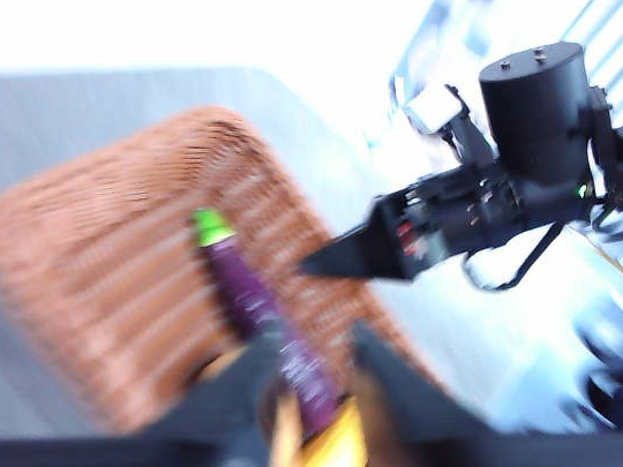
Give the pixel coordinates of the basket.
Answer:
[89, 250]

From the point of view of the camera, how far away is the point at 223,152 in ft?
1.407

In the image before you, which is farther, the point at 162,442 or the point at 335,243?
the point at 335,243

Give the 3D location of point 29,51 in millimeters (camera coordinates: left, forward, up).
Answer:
(393, 735, 254)

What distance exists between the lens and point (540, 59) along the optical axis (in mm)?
276

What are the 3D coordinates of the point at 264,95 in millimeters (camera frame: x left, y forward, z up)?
(90, 1012, 268)

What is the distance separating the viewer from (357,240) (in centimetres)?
32.9

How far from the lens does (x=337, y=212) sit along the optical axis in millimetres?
863

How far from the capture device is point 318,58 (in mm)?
1298

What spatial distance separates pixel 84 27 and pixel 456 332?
0.710 metres

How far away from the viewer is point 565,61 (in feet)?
0.872

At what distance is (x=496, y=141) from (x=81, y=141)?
57.5cm

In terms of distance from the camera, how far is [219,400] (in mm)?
89

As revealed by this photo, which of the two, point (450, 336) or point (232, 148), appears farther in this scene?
point (450, 336)

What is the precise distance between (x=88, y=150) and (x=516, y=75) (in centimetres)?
57.9

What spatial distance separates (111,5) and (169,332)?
0.584m

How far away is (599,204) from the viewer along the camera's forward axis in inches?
11.71

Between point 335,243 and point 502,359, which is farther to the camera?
point 502,359
